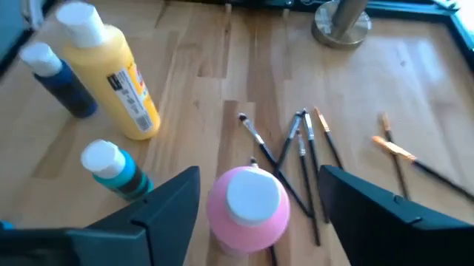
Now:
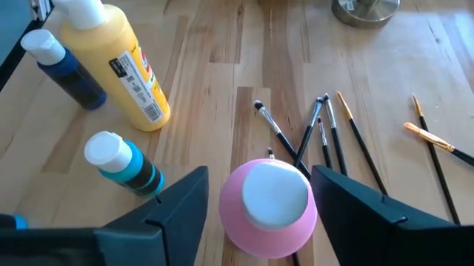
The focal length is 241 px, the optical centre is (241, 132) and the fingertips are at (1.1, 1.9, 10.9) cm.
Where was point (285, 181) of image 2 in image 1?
[263, 185]
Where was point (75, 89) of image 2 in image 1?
[69, 99]
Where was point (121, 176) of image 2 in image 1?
[114, 182]
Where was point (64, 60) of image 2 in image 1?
[61, 72]
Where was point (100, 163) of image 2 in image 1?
[96, 170]
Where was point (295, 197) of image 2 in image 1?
[270, 198]
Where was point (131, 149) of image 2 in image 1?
[125, 157]
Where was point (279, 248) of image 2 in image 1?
[257, 242]
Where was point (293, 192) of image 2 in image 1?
[269, 194]
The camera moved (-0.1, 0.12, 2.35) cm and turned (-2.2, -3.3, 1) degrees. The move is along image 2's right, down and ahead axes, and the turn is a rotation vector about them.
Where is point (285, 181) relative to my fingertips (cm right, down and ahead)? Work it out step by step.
Same point in image 1: (263, 185)
Lens distortion: small
Corrected for the turn = (263, 185) rotated by (2.2, 3.3, -1) degrees = (278, 175)
Disparity in x = 278 - 285 = -7 px, too small to triangulate
Depth by eye ≈ 9.6 cm
Right of the camera = (x - centre x) * depth / focal length = (285 - 241) * 9.6 / 241 = 1.8 cm
Down from the camera = (y - centre y) * depth / focal length = (181 - 132) * 9.6 / 241 = 2.0 cm
From the fingertips = (right, down, depth) - fingertips = (1.8, 2.0, 9.6) - (1.1, 1.9, 10.9) = (0.7, 0.1, -1.3) cm
Between the fingers? yes
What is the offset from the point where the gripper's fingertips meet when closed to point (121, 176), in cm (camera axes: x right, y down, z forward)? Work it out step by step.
Same point in image 1: (114, 182)
Lens distortion: small
Corrected for the turn = (114, 182) rotated by (2.2, 3.3, -1) degrees = (133, 173)
Disparity in x = 133 - 121 = 12 px
Pixels from centre = 133 - 241 = -108 px
Depth = (focal length * move right - pixels from centre * move ahead) / disparity = (241 * (-0.1) - (-108) * 2.35) / 12 = (-24.1 - (-253.8)) / 12 = 229.7 / 12 = 19.1 cm
Right of the camera = (x - centre x) * depth / focal length = (121 - 241) * 19.1 / 241 = -9.5 cm
Down from the camera = (y - centre y) * depth / focal length = (176 - 132) * 19.1 / 241 = 3.5 cm
From the fingertips = (right, down, depth) - fingertips = (-9.5, 3.5, 19.1) - (1.1, 1.9, 10.9) = (-10.6, 1.6, 8.2) cm
Between the fingers? no
